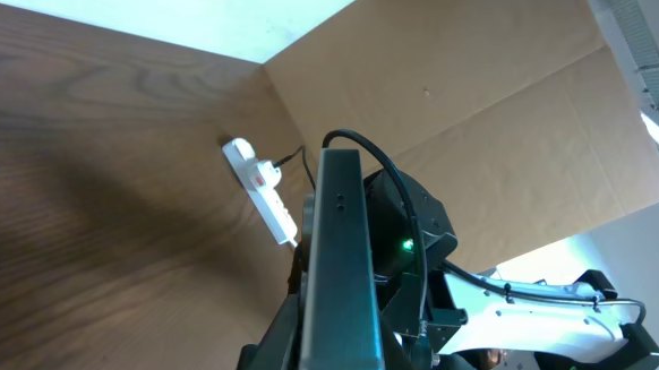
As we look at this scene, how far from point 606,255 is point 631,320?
10.950ft

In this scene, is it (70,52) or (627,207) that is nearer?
(70,52)

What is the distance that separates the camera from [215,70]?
0.78 metres

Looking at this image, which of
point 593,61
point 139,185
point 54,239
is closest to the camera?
point 54,239

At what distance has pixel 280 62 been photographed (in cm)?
102.7

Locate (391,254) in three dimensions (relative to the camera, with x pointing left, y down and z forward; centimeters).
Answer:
(-3.8, 4.2, 22.6)

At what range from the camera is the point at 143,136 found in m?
0.50

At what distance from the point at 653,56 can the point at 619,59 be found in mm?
241

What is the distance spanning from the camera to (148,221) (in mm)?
440

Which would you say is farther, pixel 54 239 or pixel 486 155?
pixel 486 155

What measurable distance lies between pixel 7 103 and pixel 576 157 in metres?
1.06

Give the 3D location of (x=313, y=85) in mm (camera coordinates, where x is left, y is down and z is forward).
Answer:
(45, -273, 1013)

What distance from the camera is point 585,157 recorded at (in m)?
0.88

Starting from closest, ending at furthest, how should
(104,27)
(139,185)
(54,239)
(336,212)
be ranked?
(336,212) → (54,239) → (139,185) → (104,27)

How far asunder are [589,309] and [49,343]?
1.516 feet

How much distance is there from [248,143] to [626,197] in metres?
0.92

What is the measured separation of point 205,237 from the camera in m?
0.52

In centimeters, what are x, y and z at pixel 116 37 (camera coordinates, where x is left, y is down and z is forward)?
(31.2, -21.6, 54.4)

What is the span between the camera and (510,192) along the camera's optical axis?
3.111 ft

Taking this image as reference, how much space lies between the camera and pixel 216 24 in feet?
2.30

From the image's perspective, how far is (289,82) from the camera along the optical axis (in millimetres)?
1032

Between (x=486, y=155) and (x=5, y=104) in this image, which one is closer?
(x=5, y=104)

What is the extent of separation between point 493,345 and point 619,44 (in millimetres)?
3629
